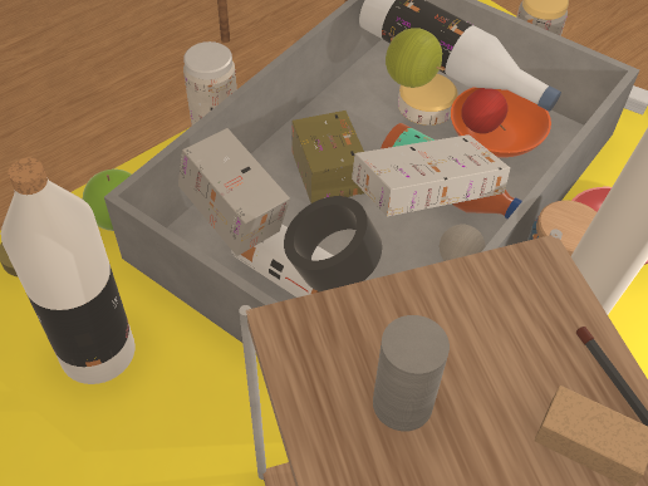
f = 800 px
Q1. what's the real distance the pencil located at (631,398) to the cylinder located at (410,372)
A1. about 17.8 cm

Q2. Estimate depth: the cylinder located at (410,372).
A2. about 48.2 cm

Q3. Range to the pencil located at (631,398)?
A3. about 55.6 cm

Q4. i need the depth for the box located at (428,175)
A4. about 93.8 cm

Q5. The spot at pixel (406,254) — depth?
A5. about 103.8 cm

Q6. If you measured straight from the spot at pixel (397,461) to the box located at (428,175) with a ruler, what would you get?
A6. about 46.9 cm

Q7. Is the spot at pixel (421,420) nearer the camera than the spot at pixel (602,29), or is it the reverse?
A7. the spot at pixel (421,420)

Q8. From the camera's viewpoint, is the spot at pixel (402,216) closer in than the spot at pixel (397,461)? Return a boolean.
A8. false

